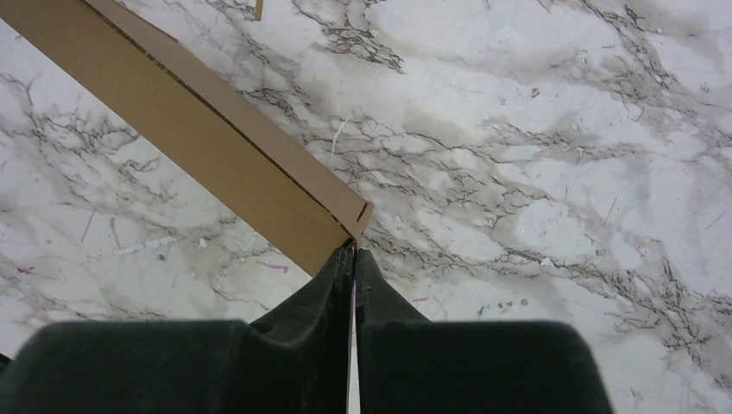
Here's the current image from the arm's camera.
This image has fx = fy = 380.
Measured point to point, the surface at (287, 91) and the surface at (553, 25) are 21.1 cm apart.
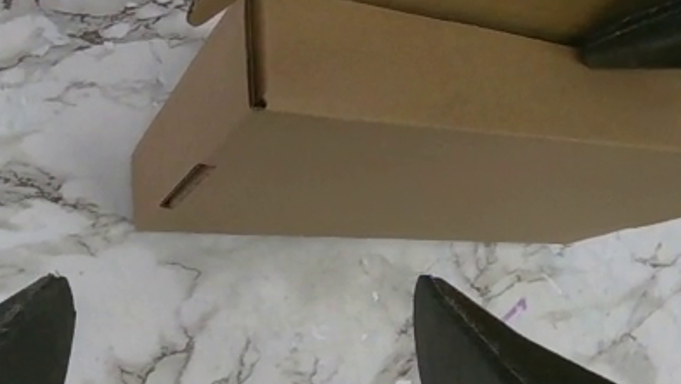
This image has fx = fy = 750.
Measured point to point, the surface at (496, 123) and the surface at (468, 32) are 2.4 cm apart.
